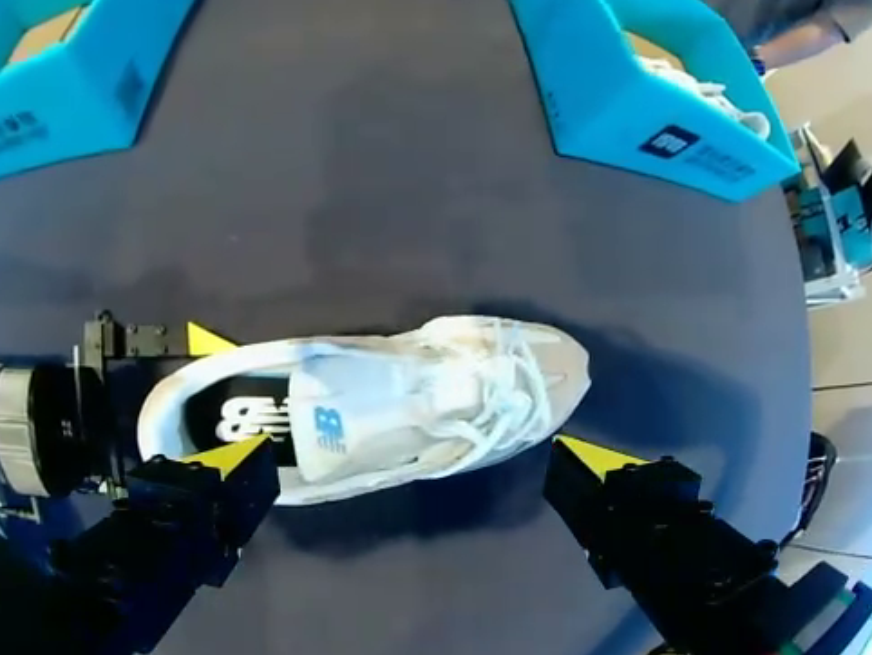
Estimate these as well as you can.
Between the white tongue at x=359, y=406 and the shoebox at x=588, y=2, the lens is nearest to the white tongue.
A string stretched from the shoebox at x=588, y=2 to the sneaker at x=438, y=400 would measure 35.7 cm.
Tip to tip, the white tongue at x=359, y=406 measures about 9.5 cm.
